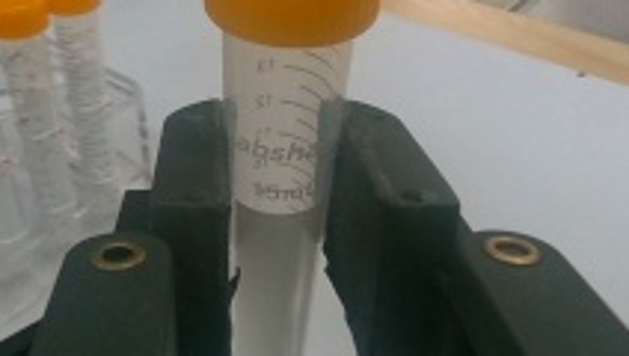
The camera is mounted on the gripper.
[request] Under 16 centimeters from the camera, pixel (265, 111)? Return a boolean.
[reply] True
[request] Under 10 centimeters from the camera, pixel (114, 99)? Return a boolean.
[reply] False
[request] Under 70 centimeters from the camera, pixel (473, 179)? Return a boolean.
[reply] True
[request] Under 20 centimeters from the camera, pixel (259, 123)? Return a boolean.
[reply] True
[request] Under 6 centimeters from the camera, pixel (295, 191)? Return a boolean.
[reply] False
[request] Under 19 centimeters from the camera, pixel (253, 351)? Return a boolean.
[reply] True
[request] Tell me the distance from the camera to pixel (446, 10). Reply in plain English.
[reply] Looking through the camera, pixel (446, 10) is about 53.3 centimeters away.
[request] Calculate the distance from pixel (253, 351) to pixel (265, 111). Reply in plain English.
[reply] A straight line from pixel (253, 351) to pixel (265, 111) would be 5.1 centimeters long.
